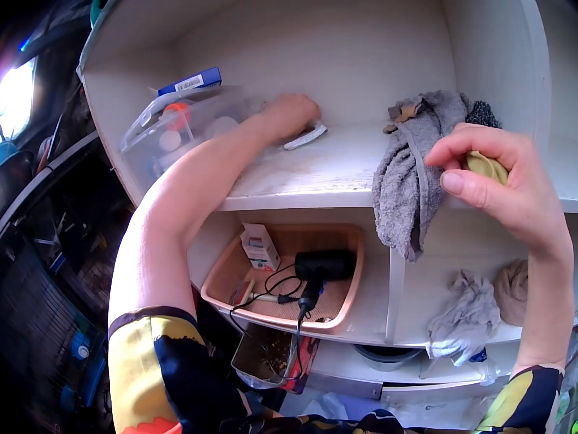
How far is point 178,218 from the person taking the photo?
20.4 centimetres

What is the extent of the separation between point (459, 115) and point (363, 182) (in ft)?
0.435

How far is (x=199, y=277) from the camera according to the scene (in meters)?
0.527

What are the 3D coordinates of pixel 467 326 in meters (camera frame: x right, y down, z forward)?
(0.357, 0.222, 0.301)

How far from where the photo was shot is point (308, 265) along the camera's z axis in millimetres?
542

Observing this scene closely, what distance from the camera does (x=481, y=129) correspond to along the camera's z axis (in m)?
0.099

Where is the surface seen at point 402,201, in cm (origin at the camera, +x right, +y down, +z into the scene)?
(9.0, -1.3, 16.0)

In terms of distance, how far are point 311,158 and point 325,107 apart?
19.8 cm

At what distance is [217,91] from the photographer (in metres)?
0.329

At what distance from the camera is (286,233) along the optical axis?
0.649 meters

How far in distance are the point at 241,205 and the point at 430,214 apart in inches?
7.83

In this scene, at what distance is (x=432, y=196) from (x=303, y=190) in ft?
0.408

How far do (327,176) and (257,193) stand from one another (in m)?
0.080

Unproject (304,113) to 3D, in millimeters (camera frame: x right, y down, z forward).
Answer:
(22, -172, 343)

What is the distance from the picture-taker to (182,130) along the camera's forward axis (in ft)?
0.923

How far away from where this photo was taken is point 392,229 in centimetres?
16.9

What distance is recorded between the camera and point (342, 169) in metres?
0.239
